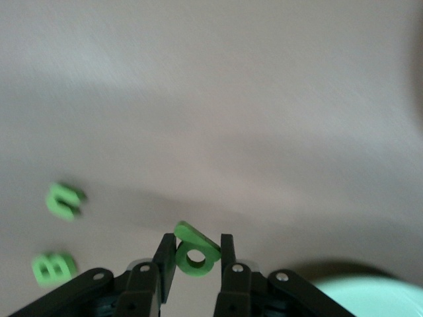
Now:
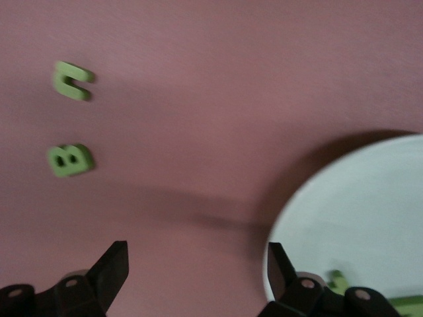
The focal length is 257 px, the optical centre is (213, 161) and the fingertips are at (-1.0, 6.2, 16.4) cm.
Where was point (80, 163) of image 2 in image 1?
[64, 274]
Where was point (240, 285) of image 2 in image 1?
out of view
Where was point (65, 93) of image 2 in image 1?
[57, 211]
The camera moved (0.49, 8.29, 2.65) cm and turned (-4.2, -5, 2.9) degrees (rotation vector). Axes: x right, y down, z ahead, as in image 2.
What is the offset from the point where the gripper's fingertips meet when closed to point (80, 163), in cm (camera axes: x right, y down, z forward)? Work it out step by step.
Match in image 1: (64, 274)
Lens distortion: small
Without the rotation = (64, 274) rotated by (4.2, 5, -2.9) degrees = (101, 254)
Disparity in y = 254 - 163 = 91 px
Pixels from centre = 254 - 161 = 93 px
Depth = (focal length × move down - pixels from centre × move ahead) / disparity = (257 × 8.29 - 93 × 2.65) / 91 = (2130.53 - 246.45) / 91 = 1884.08 / 91 = 20.7 cm
Right of the camera ≈ -10.9 cm
Down from the camera ≈ 0.2 cm
Offset = (right, down, depth) - fingertips = (-10.9, 0.2, 20.7) - (-1.0, 6.2, 16.4) = (-9.9, -6.0, 4.3) cm
If I closed now, would that point be between the fingertips? no
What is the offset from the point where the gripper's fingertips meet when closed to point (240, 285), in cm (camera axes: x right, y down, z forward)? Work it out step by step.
Match in image 1: out of view, so can't triangulate
Depth by eye ≈ 22.7 cm
Right of the camera = (x - centre x) × depth / focal length = (240 - 213) × 22.7 / 257 = 2.4 cm
Down from the camera = (y - centre y) × depth / focal length = (285 - 161) × 22.7 / 257 = 11.0 cm
Offset = (right, down, depth) - fingertips = (2.4, 11.0, 22.7) - (-1.0, 6.2, 16.4) = (3.4, 4.8, 6.3) cm
If I closed now, would that point be between the fingertips? no
